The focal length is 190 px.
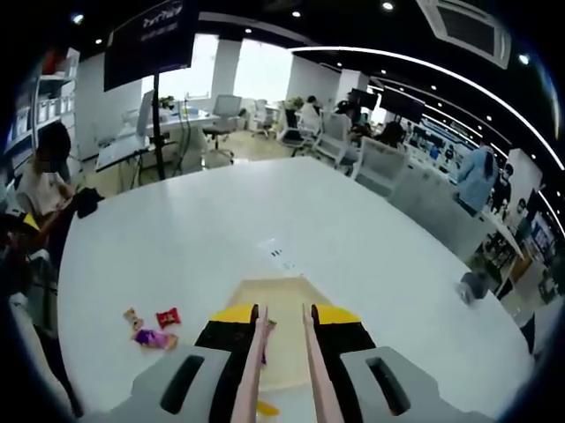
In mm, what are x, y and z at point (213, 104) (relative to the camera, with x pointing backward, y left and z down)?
(-3807, 1831, -2864)

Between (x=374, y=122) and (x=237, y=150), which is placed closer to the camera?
(x=237, y=150)

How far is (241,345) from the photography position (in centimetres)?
6.0

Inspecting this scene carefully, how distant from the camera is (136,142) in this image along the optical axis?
605mm

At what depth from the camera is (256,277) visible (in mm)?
358

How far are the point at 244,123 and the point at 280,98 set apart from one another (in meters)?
1.38

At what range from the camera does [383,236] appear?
1.773ft

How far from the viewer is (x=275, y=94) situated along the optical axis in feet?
14.84

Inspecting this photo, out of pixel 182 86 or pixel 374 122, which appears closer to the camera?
pixel 182 86

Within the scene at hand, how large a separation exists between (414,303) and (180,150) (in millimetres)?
2750

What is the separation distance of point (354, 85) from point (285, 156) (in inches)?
166.66

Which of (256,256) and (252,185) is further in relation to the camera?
(252,185)

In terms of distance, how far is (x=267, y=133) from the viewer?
166.87 inches

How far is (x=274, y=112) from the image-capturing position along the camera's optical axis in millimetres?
4040

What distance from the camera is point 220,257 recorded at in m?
0.38

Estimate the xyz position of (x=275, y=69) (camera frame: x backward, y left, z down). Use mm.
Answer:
(-4024, 288, -4205)

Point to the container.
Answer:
(282, 295)

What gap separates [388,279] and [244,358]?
0.45 meters
